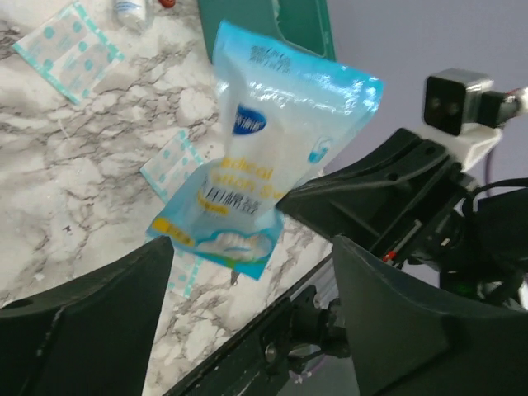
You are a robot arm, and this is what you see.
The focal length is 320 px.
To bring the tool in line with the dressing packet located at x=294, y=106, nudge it right.
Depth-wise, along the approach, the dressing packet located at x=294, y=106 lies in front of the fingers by 59mm.
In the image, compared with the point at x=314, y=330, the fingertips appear higher.
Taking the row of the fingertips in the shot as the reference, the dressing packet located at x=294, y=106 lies above it.
